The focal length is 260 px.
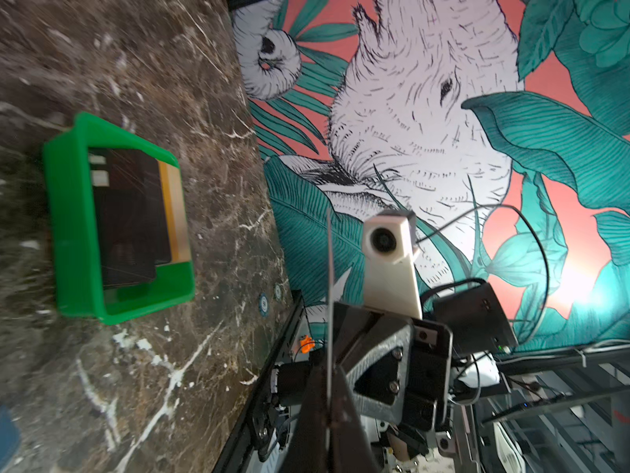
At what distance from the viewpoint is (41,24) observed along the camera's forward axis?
0.201 metres

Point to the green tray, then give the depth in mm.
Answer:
[66, 213], 177 mm

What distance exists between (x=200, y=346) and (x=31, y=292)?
6.85 inches

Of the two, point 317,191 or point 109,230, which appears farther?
point 317,191

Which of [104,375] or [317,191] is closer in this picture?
[104,375]

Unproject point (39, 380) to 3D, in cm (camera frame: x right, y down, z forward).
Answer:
(-16.6, 8.1, 16.9)

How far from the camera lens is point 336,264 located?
2.454 ft

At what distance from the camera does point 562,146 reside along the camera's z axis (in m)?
0.611

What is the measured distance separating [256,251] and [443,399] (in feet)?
1.302

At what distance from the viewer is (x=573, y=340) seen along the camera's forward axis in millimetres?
694

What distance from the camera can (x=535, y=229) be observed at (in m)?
0.654

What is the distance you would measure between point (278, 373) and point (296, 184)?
438 mm

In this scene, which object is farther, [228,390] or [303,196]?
[303,196]

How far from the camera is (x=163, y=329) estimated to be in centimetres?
26.8

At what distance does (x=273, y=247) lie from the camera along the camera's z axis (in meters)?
0.622

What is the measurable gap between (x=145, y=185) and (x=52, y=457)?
17.1cm

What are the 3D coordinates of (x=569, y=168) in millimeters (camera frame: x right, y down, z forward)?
(624, -154, 617)

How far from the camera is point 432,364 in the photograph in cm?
19.4
